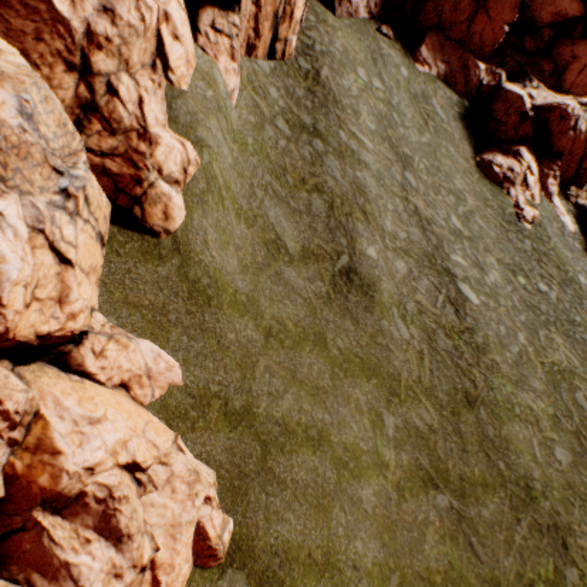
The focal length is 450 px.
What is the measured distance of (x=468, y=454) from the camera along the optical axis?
19.1 meters

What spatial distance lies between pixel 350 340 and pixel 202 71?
36.8 ft

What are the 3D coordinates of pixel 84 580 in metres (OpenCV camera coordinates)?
(-3.91, 5.39, 7.75)

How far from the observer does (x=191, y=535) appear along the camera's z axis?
10.1 m

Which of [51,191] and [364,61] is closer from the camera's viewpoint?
[51,191]

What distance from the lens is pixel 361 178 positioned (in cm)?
2266

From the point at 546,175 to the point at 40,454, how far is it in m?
40.1

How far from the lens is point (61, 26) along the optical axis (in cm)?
1144

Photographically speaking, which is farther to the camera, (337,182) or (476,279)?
(476,279)

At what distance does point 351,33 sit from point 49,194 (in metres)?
27.5

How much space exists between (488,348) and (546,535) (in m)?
8.23

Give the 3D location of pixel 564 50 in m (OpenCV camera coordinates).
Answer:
(23.46, -21.18, 45.11)

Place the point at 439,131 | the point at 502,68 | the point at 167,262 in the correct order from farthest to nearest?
the point at 502,68
the point at 439,131
the point at 167,262

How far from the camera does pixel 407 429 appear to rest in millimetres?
17960

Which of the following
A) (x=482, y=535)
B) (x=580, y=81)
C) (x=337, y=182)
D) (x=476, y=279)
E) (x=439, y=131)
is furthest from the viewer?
(x=580, y=81)

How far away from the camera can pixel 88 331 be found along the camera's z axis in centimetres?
948

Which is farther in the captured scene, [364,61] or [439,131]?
[439,131]

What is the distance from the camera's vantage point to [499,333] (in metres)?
24.8

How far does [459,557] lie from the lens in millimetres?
16201

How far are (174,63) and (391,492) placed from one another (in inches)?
636

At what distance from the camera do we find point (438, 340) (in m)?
21.6

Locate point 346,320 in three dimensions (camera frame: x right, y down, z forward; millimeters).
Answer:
(1937, 1112, 18045)

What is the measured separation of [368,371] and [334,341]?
200 cm
